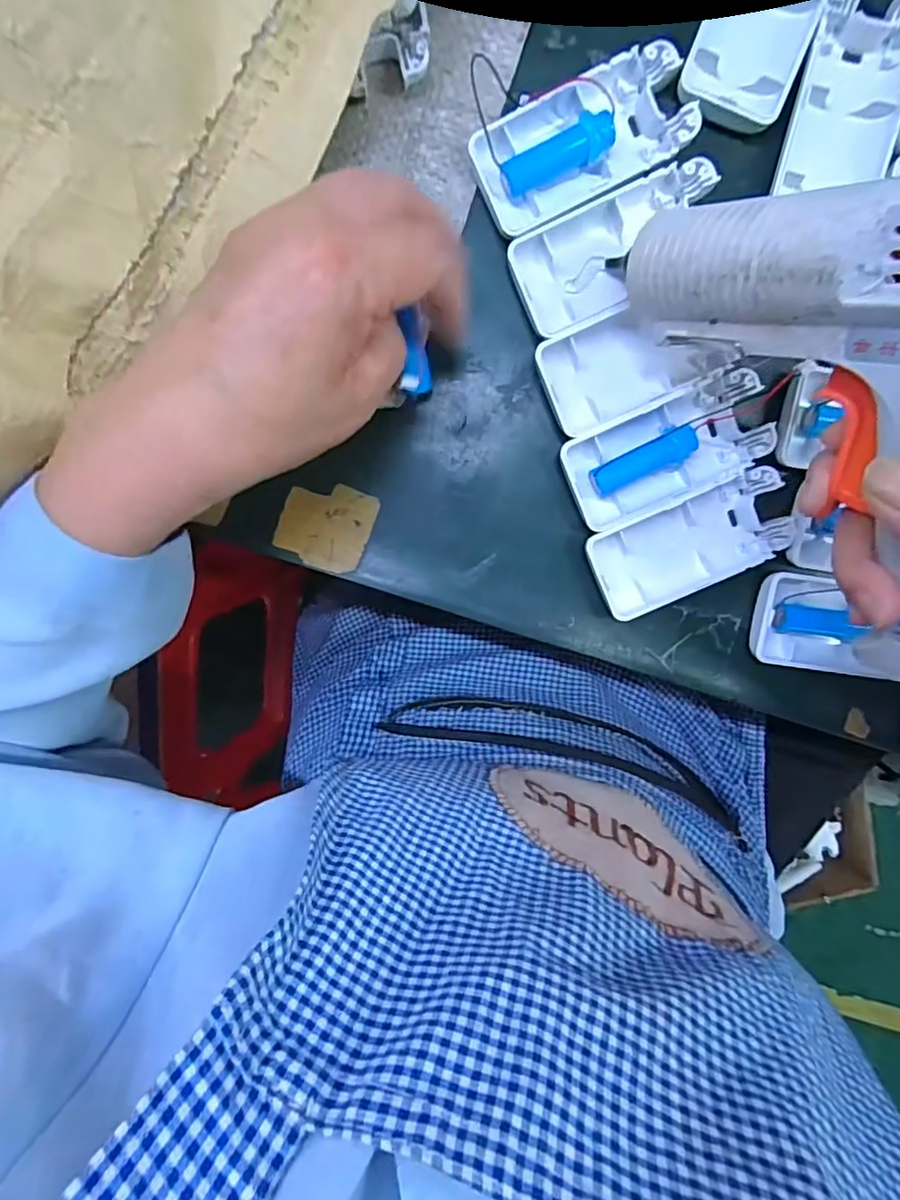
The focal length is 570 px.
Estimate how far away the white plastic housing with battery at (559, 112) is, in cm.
24.7
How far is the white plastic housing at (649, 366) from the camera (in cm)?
26.3
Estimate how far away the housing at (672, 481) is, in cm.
26.8
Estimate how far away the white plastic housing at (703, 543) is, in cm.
27.5
